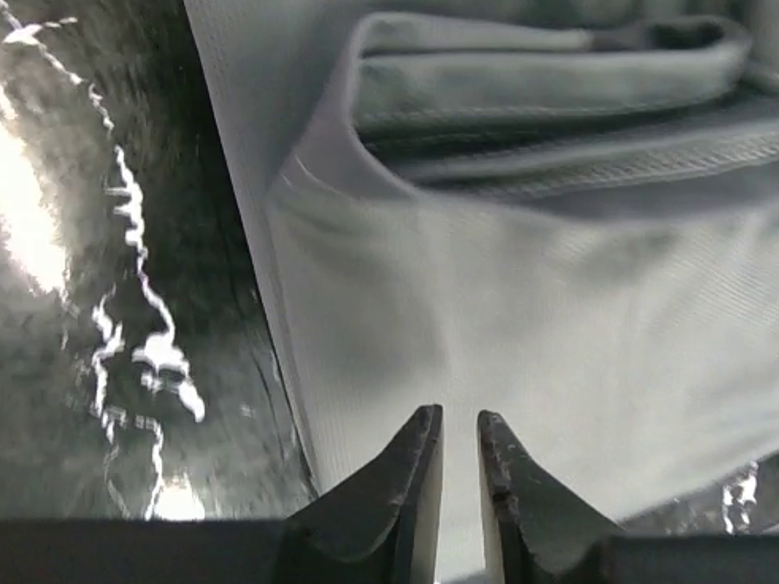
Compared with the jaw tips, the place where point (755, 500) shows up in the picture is lower.
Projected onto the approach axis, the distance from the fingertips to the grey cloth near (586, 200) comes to 4.3 cm.
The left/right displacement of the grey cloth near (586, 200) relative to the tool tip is 3.1 cm to the right.
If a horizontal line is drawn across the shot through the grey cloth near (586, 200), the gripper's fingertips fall below it.
